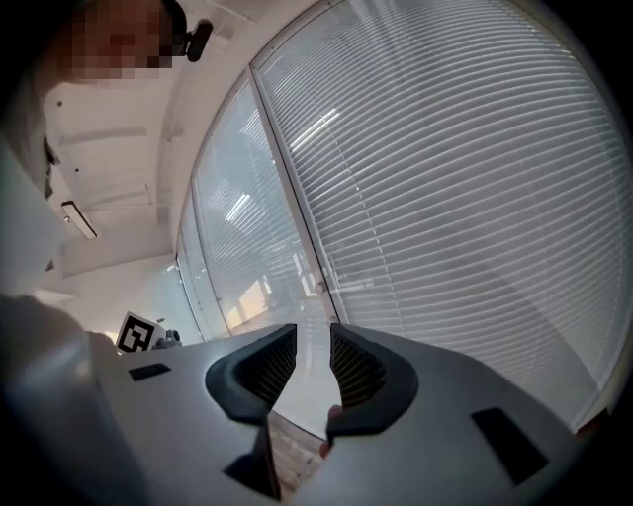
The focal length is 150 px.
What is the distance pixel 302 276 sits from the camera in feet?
1.57

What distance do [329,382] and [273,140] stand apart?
93.9cm

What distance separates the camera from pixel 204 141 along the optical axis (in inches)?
33.23

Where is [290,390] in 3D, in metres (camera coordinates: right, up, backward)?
(-0.146, -0.834, -0.703)

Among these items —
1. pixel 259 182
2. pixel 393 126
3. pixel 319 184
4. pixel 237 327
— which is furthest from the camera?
pixel 237 327

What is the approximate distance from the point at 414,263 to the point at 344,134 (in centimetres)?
36.1

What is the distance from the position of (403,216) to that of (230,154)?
2.770ft

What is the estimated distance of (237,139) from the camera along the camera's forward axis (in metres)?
0.59

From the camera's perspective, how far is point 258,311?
0.70 metres

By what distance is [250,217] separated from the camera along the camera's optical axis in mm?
599

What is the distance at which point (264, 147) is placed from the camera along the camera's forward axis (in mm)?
484

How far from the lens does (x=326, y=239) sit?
16.25 inches

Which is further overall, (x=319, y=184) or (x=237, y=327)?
(x=237, y=327)

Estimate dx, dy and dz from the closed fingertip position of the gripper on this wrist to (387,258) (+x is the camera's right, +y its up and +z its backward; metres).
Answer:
(0.176, 0.041, -0.218)

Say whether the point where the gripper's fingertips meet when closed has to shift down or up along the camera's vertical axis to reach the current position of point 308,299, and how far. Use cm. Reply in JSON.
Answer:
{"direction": "down", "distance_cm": 10.3}

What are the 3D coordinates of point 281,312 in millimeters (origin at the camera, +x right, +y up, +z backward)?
(-137, -248, -585)

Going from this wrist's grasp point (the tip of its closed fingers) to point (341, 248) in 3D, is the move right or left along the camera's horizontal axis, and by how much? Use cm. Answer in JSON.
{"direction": "right", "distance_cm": 7.9}

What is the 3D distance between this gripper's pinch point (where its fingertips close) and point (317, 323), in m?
0.41

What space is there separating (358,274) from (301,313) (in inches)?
10.67

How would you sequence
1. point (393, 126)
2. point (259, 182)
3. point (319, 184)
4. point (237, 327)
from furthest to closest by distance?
point (237, 327), point (259, 182), point (319, 184), point (393, 126)

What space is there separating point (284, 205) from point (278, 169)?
116 millimetres

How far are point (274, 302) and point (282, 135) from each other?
643 mm

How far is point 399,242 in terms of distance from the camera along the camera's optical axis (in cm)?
30.4

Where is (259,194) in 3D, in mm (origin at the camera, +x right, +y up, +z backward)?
(-215, 231, -541)

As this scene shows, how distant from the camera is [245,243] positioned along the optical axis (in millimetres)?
658

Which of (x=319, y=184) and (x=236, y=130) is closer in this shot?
(x=319, y=184)

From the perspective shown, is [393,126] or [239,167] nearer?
[393,126]
